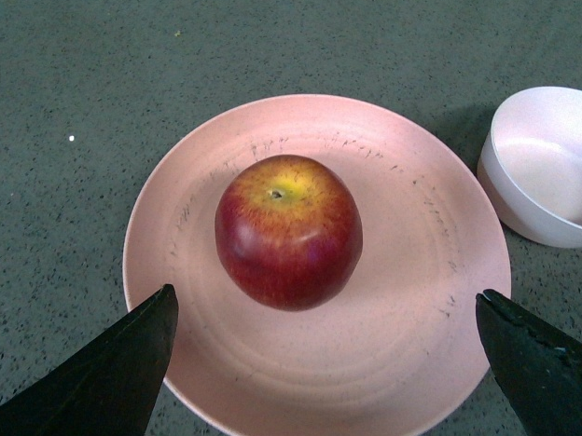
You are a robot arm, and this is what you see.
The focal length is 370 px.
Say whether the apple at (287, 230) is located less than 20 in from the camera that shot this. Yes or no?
yes
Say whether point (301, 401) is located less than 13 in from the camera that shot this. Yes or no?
yes
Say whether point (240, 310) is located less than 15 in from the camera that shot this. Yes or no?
yes
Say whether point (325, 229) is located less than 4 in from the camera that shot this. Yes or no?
no
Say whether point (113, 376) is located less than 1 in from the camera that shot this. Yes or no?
no
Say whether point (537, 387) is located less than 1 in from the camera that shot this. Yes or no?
no
